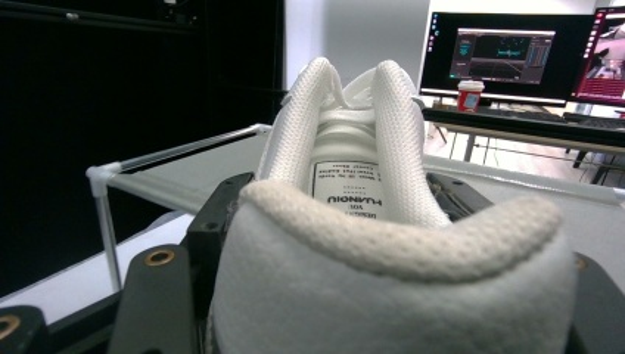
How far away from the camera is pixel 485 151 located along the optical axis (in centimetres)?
175.2

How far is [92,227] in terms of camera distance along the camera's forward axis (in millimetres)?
1138

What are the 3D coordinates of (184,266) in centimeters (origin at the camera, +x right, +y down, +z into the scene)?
(-3.1, 2.2, 7.7)

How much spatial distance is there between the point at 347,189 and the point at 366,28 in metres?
1.640

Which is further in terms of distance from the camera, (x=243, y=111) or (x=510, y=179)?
(x=243, y=111)

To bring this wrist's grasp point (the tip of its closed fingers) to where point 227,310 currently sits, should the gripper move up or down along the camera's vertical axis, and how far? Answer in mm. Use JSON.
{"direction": "down", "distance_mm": 22}

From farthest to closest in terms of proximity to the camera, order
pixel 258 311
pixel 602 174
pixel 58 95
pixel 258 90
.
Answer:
pixel 602 174 → pixel 258 90 → pixel 58 95 → pixel 258 311

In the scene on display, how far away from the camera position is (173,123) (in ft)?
4.445

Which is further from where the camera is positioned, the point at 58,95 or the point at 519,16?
the point at 519,16

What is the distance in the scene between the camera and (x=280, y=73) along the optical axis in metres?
1.487

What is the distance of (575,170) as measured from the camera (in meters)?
2.885

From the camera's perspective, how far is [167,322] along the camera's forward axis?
0.204ft

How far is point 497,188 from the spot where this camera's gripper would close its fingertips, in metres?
0.280

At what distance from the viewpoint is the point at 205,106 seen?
1.475 metres

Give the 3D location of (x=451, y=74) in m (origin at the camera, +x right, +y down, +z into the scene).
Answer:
(0.641, -0.467, 1.462)

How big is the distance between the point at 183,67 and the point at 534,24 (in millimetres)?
1466

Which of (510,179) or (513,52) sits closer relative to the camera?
(510,179)

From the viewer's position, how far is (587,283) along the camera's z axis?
6.9 cm

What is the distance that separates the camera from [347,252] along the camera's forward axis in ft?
0.185

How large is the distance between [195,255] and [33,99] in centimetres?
115.7

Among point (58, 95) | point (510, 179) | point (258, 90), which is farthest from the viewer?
point (258, 90)

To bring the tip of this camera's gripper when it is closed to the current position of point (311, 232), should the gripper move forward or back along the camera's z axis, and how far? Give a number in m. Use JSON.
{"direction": "back", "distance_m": 0.052}

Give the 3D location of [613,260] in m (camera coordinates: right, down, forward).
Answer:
(0.205, 0.057, 0.217)

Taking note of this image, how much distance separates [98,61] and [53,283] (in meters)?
0.890

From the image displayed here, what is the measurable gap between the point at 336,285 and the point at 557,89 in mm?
1715

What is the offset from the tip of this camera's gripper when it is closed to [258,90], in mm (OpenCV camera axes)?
(-251, -398, 1348)

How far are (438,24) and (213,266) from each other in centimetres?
161.1
